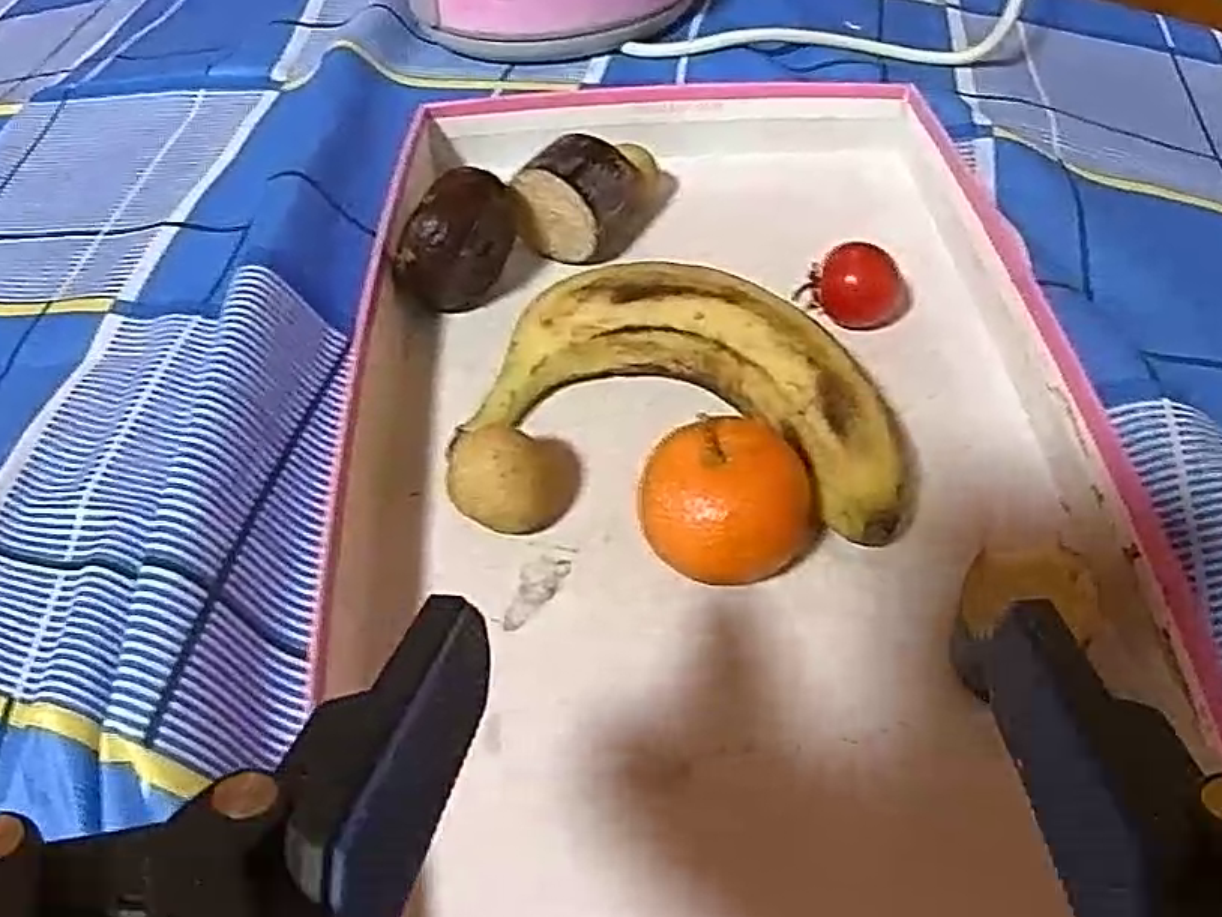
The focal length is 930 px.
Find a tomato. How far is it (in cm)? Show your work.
Pixel: (856, 284)
Edge pixels: (825, 255), (891, 320)
Apparent size = √((891 − 825)² + (320 − 255)²) = 93 px
Real size ≈ 2.8 cm
Distance from the camera = focal length × real size ÷ apparent size = 930 × 2.8 ÷ 93 = 28.0 cm
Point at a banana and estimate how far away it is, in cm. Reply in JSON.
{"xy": [713, 330], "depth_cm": 24.6}
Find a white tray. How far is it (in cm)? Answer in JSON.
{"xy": [739, 818], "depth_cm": 17.8}
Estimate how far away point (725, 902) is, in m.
0.164
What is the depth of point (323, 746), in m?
0.080
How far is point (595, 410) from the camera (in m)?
0.255
